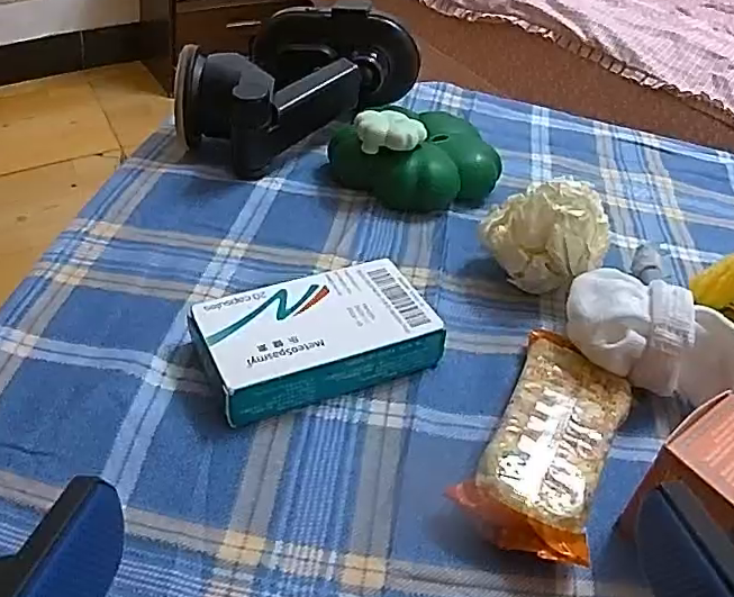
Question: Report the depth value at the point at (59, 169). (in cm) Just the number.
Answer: 145.8

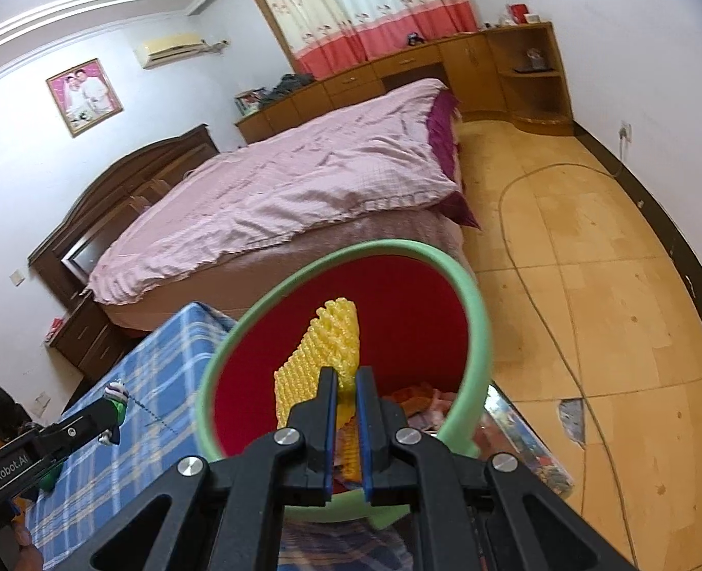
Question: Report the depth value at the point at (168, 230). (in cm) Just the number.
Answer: 144.0

